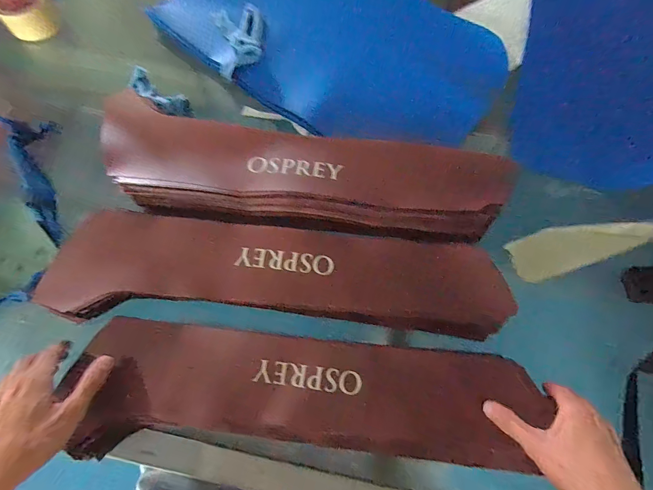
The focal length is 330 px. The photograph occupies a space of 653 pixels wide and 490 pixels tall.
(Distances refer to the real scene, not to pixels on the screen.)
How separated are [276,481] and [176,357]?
0.212m

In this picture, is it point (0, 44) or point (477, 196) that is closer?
point (477, 196)

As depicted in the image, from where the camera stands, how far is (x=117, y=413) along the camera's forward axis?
0.381 metres

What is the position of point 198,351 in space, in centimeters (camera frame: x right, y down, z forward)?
(-15.3, 12.7, 39.8)

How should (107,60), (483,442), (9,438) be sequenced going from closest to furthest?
(9,438) → (483,442) → (107,60)

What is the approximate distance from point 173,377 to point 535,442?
394 mm

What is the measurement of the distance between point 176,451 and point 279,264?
0.831 ft

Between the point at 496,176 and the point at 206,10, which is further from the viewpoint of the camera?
the point at 206,10

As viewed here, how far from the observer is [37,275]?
0.445 m

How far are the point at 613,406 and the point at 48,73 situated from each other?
3.845 ft

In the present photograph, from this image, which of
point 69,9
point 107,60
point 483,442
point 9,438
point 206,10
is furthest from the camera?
point 107,60

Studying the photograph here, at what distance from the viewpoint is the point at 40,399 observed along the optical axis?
1.063 ft

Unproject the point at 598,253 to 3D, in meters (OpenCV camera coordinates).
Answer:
(0.395, 0.012, 0.486)

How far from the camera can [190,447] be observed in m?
0.401

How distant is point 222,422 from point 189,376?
6.6cm

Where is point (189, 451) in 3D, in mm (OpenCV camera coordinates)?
(-164, 248, 400)

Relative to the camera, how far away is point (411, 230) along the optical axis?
46.4 cm

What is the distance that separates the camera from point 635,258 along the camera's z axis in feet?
1.587

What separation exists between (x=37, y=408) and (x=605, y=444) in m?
0.539

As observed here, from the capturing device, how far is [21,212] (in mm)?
493

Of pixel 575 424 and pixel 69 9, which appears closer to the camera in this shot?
pixel 575 424

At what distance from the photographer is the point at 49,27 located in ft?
2.181

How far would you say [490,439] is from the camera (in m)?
0.400
